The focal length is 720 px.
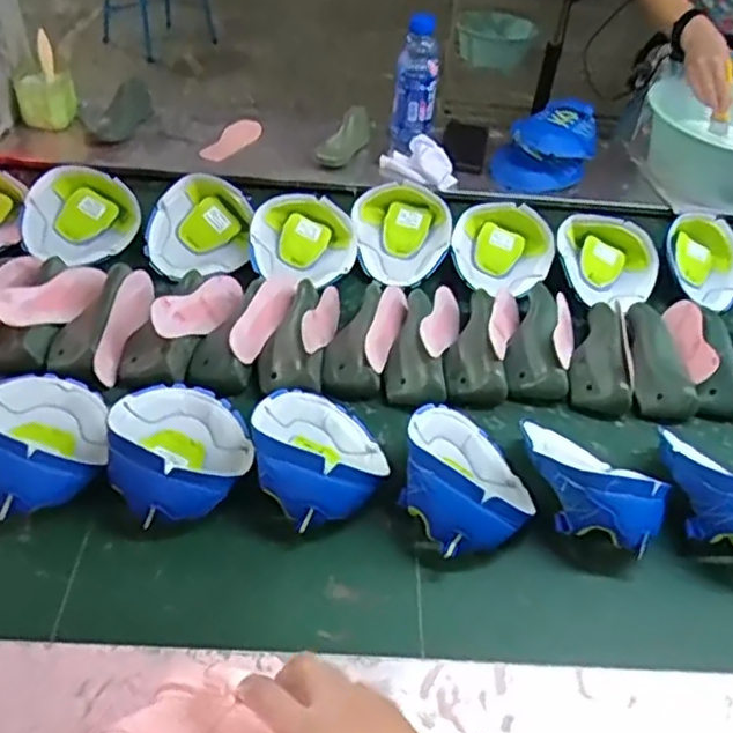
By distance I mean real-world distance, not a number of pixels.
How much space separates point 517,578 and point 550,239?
546mm

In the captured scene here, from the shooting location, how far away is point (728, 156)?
1.189 metres

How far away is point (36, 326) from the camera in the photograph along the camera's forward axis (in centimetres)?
83.0

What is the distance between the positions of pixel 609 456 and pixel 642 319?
0.218 meters

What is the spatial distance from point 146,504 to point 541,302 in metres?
0.520

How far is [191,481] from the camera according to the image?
2.177ft

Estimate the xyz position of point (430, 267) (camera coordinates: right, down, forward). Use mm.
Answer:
(91, -140, 1012)

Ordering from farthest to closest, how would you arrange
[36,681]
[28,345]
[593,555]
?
[28,345]
[593,555]
[36,681]

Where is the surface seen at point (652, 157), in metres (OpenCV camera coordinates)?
(0.522, -0.381, 1.291)

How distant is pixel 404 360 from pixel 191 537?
12.25 inches

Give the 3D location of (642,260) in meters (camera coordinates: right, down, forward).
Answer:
(0.409, -0.157, 1.054)

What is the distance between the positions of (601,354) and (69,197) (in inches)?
29.76

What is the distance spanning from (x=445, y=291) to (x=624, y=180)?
0.558 metres

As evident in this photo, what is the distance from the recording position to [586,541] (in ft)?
2.293

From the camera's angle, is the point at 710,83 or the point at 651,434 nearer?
the point at 651,434

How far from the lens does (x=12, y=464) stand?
0.655 metres

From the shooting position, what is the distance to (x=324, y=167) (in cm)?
120.3

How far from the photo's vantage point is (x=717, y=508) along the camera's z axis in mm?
674

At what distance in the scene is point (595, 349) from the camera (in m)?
0.877

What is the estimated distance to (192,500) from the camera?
2.185ft

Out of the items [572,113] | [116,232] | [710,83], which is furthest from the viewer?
[710,83]

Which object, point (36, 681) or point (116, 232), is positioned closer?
point (36, 681)

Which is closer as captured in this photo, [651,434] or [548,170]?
[651,434]
